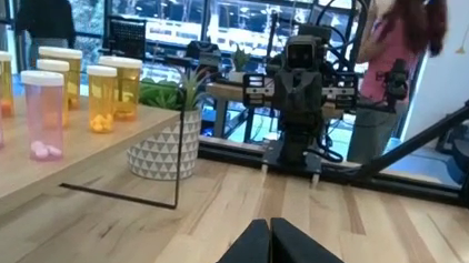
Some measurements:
Next: overall length of the pink bottle at (42, 81). (Unit: centimetres)
6.2

What distance is the potted plant at (170, 95) from the camera at in centimetres?
62.3

